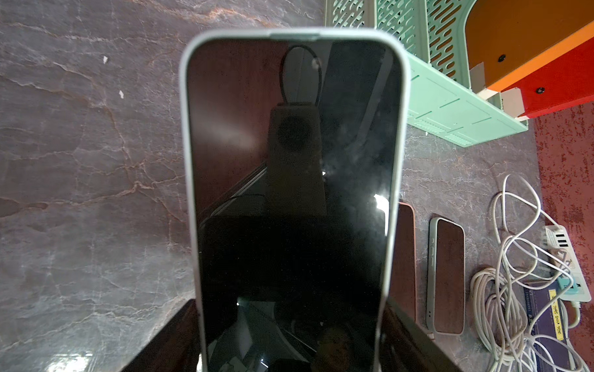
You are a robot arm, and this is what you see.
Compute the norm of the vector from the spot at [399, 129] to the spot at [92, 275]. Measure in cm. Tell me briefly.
Estimated: 21.4 cm.
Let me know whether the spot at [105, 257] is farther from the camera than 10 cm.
yep
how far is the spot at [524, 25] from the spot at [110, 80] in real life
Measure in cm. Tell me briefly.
Just about 42.6 cm.
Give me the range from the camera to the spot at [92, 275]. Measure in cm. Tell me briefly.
Around 15.5 cm.
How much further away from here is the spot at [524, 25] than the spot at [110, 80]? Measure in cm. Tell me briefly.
7.9 cm more distance.
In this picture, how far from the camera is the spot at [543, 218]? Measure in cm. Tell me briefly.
56.0 cm, roughly.
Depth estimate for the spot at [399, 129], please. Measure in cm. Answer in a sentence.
It's roughly 7.2 cm from the lens.
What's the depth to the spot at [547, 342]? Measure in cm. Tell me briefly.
Depth: 45.0 cm.
